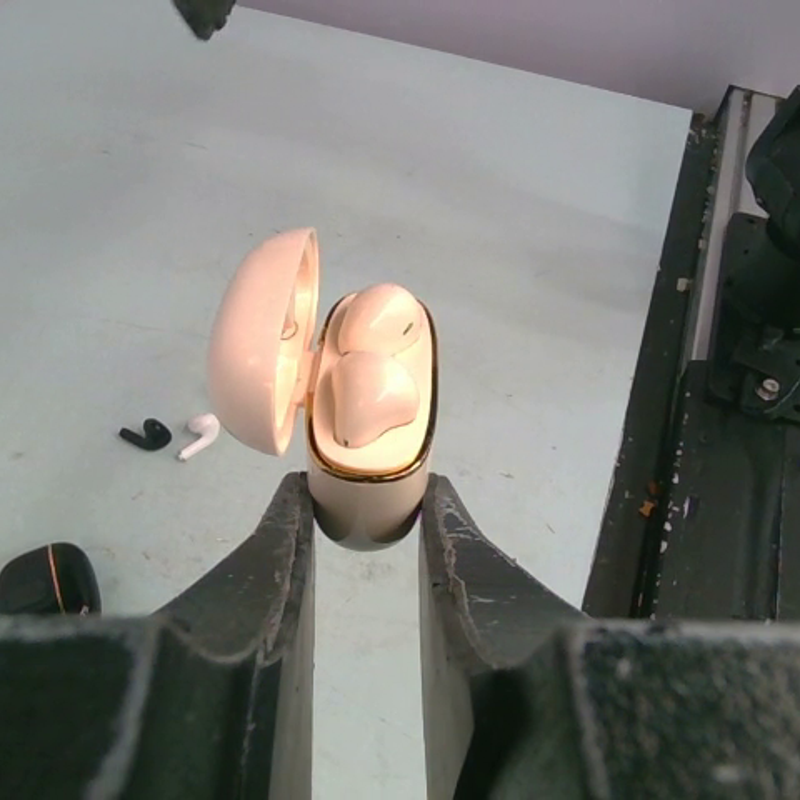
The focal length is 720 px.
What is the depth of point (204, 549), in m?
0.376
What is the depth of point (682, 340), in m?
0.492
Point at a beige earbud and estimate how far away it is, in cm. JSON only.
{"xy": [380, 325], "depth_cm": 13.2}
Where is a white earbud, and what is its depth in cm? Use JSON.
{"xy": [370, 382], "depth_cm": 11.8}
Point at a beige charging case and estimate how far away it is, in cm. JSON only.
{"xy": [267, 359], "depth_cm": 11.0}
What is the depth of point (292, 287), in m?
0.119
